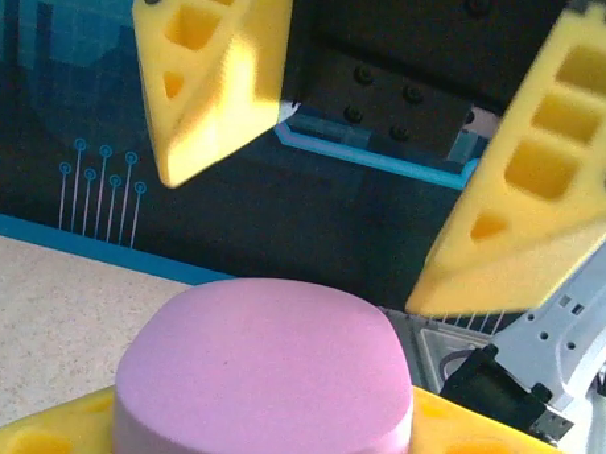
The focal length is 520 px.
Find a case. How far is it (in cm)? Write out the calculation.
Pixel: (262, 401)
Opposite edges: (115, 412), (411, 412)
Size in the image = 411 - 115 = 296 px
Physical size ≈ 3.5 cm
Distance from the camera = focal length · physical size / size in the image = 520 · 3.5 / 296 = 6.1 cm
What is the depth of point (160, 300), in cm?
63.6
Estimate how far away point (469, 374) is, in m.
0.395
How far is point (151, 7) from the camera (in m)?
0.110
